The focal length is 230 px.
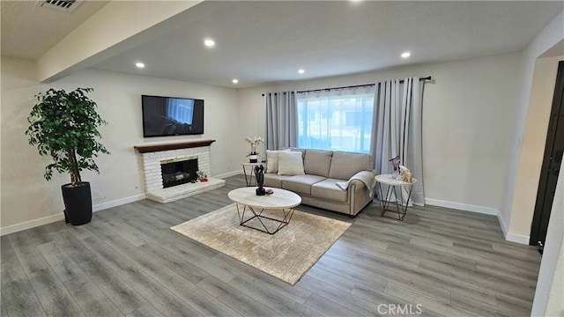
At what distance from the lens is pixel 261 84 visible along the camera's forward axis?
5.65 metres

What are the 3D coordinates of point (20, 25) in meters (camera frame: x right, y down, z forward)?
(-2.43, -1.24, 2.15)

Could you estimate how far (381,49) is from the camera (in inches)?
116

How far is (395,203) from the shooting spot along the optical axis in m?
4.12

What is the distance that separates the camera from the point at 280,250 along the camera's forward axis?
8.66 ft

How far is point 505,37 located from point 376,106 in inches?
72.6

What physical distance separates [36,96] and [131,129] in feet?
4.28

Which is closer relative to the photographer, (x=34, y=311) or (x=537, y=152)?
(x=34, y=311)

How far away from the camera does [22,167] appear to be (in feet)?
10.8

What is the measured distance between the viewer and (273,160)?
4617mm

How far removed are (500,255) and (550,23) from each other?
7.59ft

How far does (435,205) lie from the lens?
3949 mm

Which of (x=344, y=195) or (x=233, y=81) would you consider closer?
(x=344, y=195)

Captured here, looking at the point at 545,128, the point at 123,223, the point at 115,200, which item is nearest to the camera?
the point at 545,128

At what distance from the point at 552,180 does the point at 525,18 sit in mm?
1759

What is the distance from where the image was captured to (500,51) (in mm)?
3113

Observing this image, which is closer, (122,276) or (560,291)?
(560,291)

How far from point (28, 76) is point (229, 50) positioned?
9.51 feet

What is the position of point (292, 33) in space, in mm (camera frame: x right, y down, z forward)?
(105, -1307, 2412)

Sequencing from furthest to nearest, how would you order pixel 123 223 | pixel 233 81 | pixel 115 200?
1. pixel 233 81
2. pixel 115 200
3. pixel 123 223

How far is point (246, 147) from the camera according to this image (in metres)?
6.43

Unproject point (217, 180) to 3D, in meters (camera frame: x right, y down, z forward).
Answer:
(-1.53, 0.51, 5.48)

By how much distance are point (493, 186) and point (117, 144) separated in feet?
20.5
